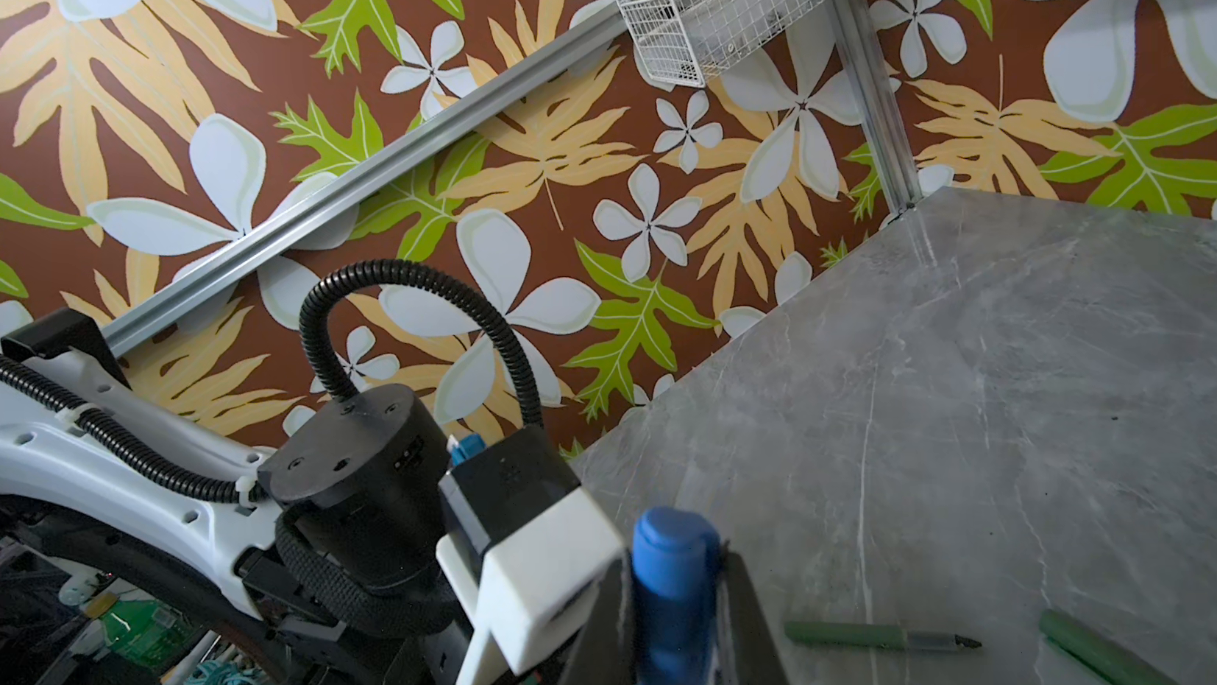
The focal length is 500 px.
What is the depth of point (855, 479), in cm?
42.7
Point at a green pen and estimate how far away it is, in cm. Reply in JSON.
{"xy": [808, 632], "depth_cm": 34.6}
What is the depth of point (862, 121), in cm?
73.7
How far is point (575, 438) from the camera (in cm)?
72.9
